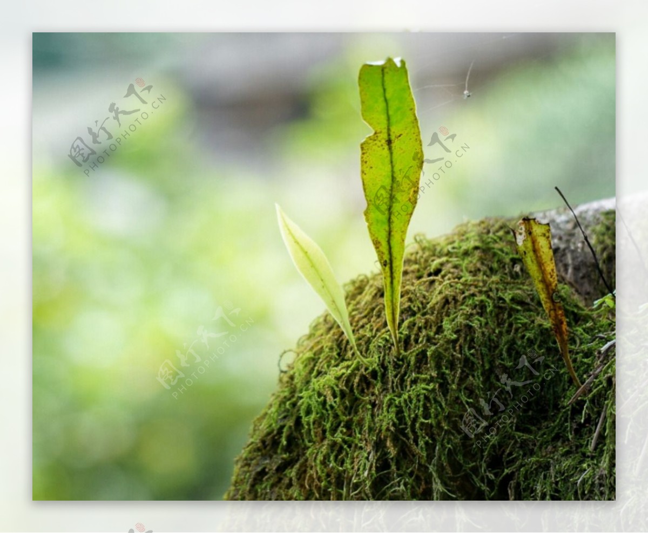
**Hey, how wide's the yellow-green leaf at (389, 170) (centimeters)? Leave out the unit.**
1.6

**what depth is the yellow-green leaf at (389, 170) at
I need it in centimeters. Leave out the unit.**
25.7

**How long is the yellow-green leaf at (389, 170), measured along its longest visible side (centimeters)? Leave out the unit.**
8.0

